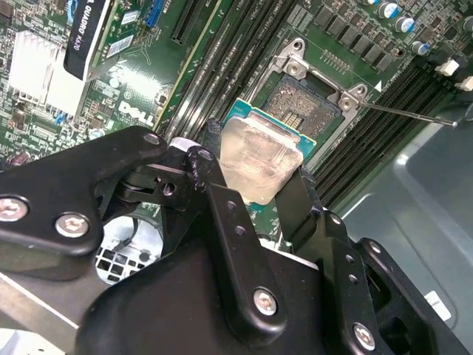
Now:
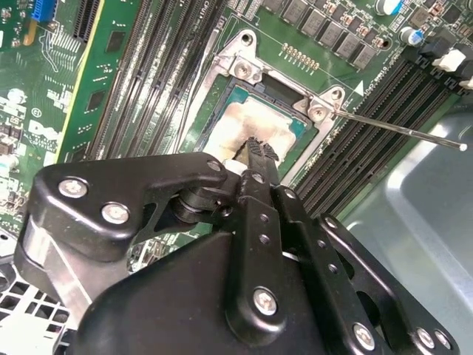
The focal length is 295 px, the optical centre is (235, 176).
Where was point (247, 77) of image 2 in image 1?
[296, 74]
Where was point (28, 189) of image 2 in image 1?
hidden
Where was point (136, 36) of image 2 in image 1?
[217, 40]
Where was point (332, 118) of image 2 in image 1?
[356, 108]
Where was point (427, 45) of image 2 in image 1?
[431, 55]
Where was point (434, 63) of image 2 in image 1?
[436, 69]
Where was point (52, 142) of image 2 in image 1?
[135, 119]
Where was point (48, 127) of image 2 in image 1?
[134, 107]
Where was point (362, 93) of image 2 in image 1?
[380, 90]
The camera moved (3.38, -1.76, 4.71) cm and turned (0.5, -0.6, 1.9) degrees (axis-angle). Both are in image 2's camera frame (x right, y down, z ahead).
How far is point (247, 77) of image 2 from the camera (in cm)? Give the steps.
Match in image 1: (296, 74)
Lens distortion: small
Corrected for the turn = (296, 74) rotated by (-0.5, 0.6, -1.9) degrees = (296, 75)
Shift in x = 296 - 247 = 49 px
Pixels from centre = 296 - 235 = 61 px
Depth = (focal length · move right - pixels from centre · move ahead) / shift = (295 · 3.38 - 61 · 4.71) / 49 = (997.1 - 287.31) / 49 = 709.79 / 49 = 14.5 cm
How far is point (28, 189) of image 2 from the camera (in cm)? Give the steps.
Match in image 1: hidden, so can't triangulate
Estimated depth ≈ 18.7 cm
